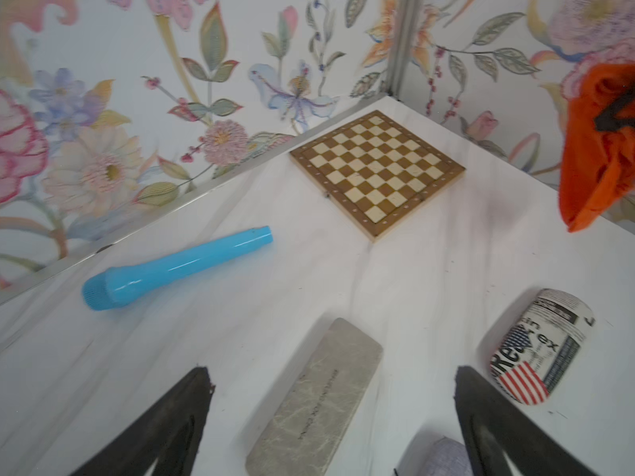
how far is the blue torch-like tube near [174, 267] from the beige stone-look case near [319, 404] in real life
Answer: 23.9 cm
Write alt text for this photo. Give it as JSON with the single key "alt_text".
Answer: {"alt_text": "A gripper's view of a pale tabletop with a checkered board and several other objects, in front of floral wallpaper."}
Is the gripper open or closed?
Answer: The gripper is open, with its two fingers spread apart.
Is the beige stone-look case near [319, 404] at a shallower depth than the blue torch-like tube near [174, 267]? (yes/no)
Answer: yes
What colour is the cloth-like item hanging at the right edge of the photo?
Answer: It is bright orange.
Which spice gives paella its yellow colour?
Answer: Saffron
Quick one: depth of the point at [286, 455]?
Answer: 25.1 cm
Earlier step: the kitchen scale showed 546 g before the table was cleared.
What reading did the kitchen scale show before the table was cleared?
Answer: 546 g
Need depth of the newspaper-print case near [541, 346] from the camera.
Answer: 29.2 cm
